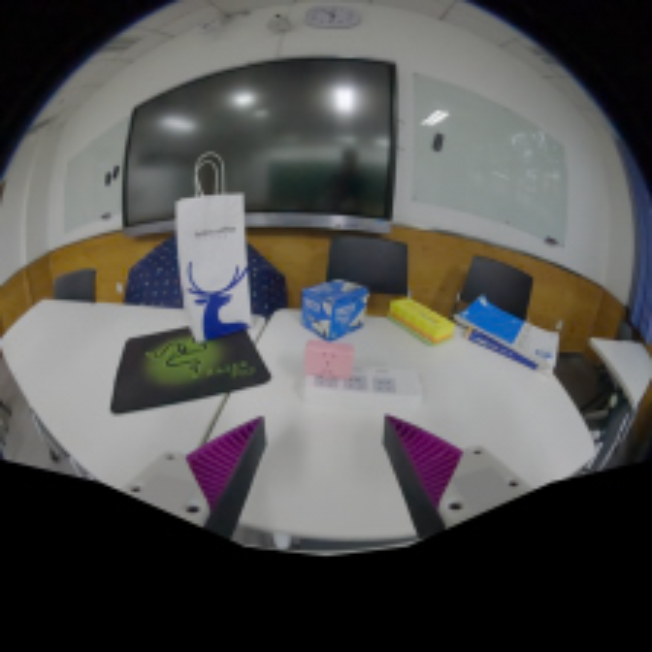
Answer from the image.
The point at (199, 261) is seventeen centimetres above the table.
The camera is twenty-eight centimetres above the table.
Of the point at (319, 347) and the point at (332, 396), the point at (332, 396) is lower.
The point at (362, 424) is zero centimetres above the table.
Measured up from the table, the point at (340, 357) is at eight centimetres.
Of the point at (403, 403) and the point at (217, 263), the point at (403, 403) is lower.
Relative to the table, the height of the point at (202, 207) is twenty-seven centimetres.
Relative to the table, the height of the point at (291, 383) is zero centimetres.
